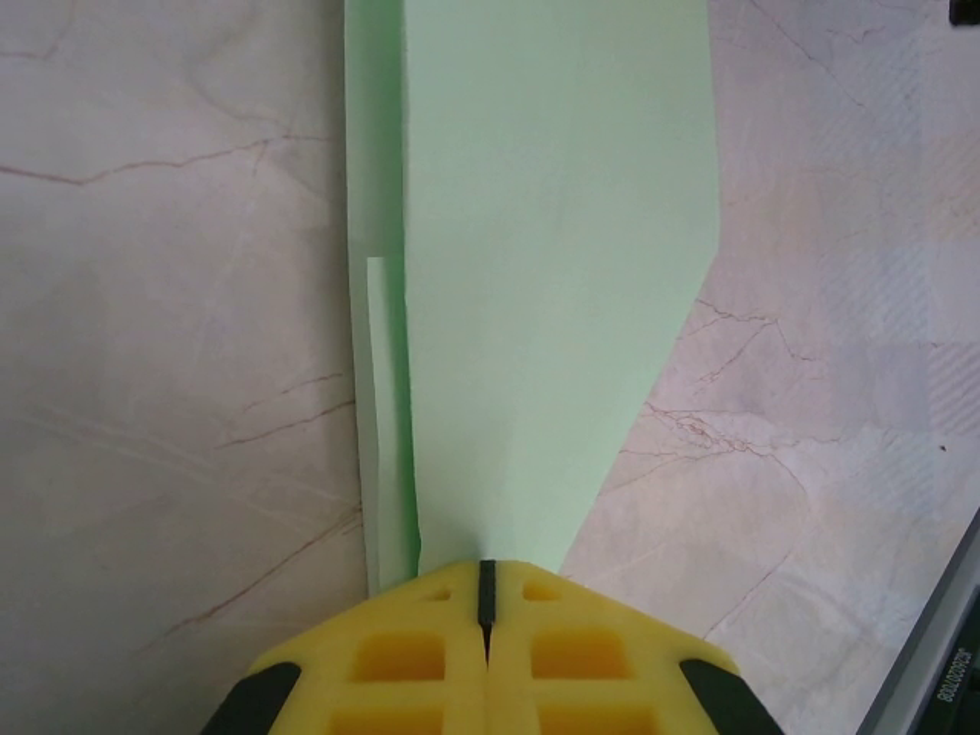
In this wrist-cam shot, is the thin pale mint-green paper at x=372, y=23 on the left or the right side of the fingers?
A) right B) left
B
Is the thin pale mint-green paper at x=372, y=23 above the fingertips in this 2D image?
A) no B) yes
B
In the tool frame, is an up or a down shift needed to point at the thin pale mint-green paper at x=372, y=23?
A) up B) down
A
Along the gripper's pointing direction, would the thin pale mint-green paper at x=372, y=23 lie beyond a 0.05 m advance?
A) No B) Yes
A
